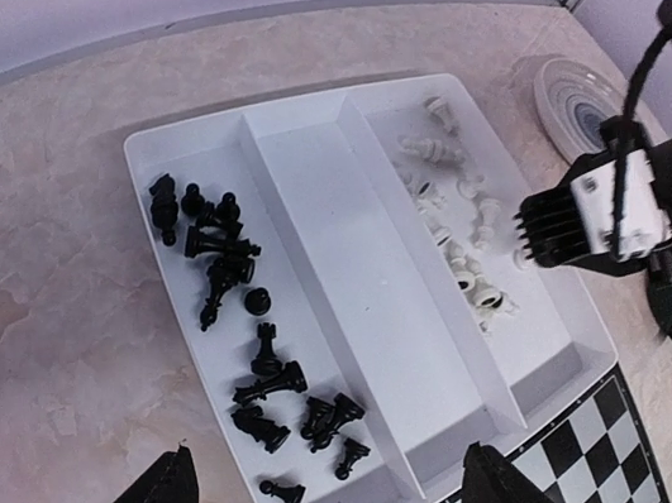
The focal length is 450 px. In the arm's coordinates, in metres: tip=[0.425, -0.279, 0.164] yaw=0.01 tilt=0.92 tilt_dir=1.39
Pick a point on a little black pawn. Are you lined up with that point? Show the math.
Little black pawn: pixel (284, 494)
Where the gripper would land if lowered straight down: (260, 459)
Error right in the picture ≈ 0.013 m
Error up in the picture ≈ -0.020 m
Picture right, in the arm's axes = (cos(yaw), sin(yaw)) = (cos(0.01), sin(0.01)) = (1.000, 0.010)
Picture up, in the arm's axes = (-sin(yaw), cos(yaw)) = (-0.010, 1.000)
Move = error right × picture right + error up × picture up = 0.013 × (1.000, 0.010) + (-0.020) × (-0.010, 1.000) = (0.013, -0.020) m
New position = tip + move = (0.425, -0.279) + (0.013, -0.020) = (0.438, -0.299) m
Distance to move = √(0.013² + (-0.020)²) = 0.024 m
Lined up (within 0.02 m)? 0.024 ≥ 0.02, so no
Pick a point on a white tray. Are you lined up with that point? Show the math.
White tray: pixel (334, 214)
Where the gripper would land if lowered straight down: (260, 459)
Error right in the picture ≈ 0.046 m
Error up in the picture ≈ 0.159 m
Picture right, in the arm's axes = (cos(yaw), sin(yaw)) = (cos(0.01), sin(0.01)) = (1.000, 0.010)
Picture up, in the arm's axes = (-sin(yaw), cos(yaw)) = (-0.010, 1.000)
Move = error right × picture right + error up × picture up = 0.046 × (1.000, 0.010) + 0.159 × (-0.010, 1.000) = (0.044, 0.159) m
New position = tip + move = (0.425, -0.279) + (0.044, 0.159) = (0.469, -0.120) m
Distance to move = √(0.044² + 0.159²) = 0.165 m
Lined up (within 0.02 m)? 0.165 ≥ 0.02, so no
